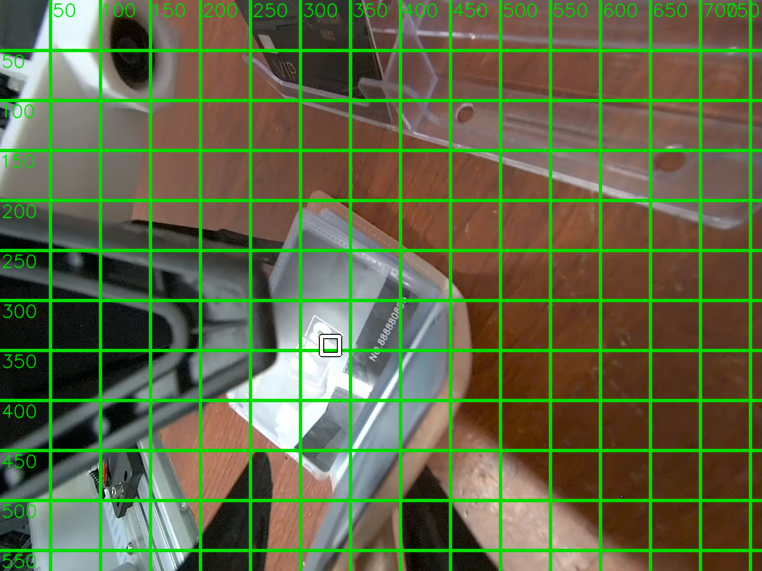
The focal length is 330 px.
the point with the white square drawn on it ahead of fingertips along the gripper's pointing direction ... 3.9 centimeters
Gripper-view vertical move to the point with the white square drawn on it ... up
